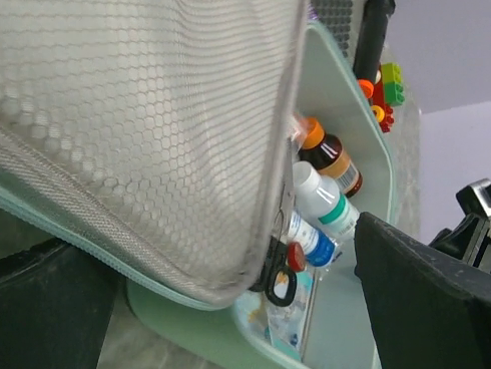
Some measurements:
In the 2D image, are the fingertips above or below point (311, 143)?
below
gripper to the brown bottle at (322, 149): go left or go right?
right
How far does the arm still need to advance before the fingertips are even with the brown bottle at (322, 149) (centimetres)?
18.9 centimetres
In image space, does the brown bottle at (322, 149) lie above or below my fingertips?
above
